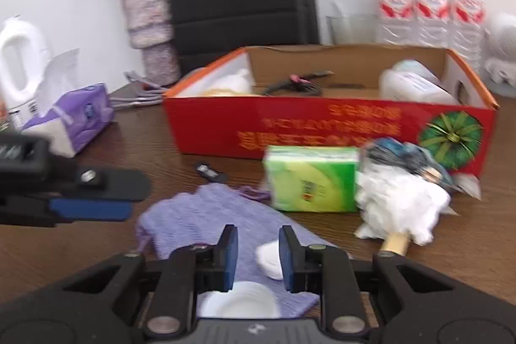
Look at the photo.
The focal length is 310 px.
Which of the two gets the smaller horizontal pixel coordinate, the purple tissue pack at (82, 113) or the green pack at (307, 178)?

the purple tissue pack

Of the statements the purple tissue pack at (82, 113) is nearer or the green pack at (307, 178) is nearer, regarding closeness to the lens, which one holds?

the green pack is nearer

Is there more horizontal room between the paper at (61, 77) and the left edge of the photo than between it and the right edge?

no

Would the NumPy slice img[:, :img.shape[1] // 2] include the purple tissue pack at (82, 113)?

yes

